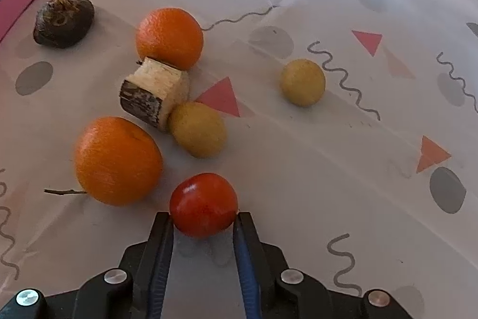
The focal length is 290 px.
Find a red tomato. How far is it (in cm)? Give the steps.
Position in the image: (204, 204)
Endpoints: (191, 177), (215, 233)
Span in pixels = √((215 − 191)² + (233 − 177)²) = 61 px
True span ≈ 2.5 cm
Distance = focal length × true span ÷ span in pixels = 290 × 2.5 ÷ 61 = 11.9 cm
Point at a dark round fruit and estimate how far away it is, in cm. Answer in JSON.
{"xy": [64, 19], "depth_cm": 17.4}
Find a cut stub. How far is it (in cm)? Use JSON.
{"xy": [149, 94], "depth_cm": 13.3}
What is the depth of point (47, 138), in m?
0.155
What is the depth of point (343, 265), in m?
0.118
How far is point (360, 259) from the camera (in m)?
0.119
